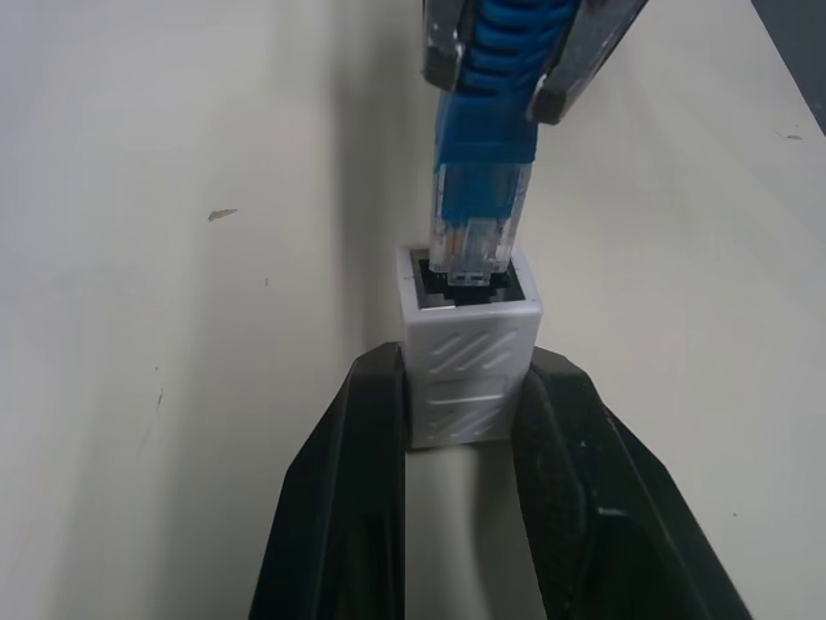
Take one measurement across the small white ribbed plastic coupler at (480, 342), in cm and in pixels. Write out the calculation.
Real size: about 2.0 cm
Endpoints: (403, 348), (534, 339)
Size in pixels = sqrt((534 - 403)^2 + (348 - 339)^2) = 131 px
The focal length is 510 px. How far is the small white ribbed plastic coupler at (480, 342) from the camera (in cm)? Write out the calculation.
Depth = focal length * real size / size in pixels = 510 * 2.0 / 131 = 7.8 cm
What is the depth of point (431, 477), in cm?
9.2
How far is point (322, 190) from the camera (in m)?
0.13
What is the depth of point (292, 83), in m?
0.14
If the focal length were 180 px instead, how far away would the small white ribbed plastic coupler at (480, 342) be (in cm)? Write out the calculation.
Depth = focal length * real size / size in pixels = 180 * 2.0 / 131 = 2.7 cm
